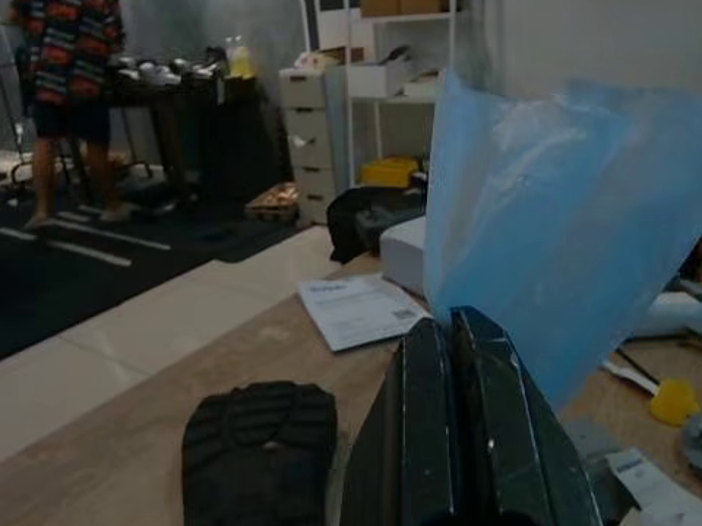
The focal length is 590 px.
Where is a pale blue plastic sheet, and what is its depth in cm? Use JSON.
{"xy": [572, 199], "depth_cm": 12.3}
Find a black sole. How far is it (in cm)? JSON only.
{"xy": [258, 447], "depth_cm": 35.2}
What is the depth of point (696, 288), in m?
0.548
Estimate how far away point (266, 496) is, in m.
0.316
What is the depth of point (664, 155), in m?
0.122
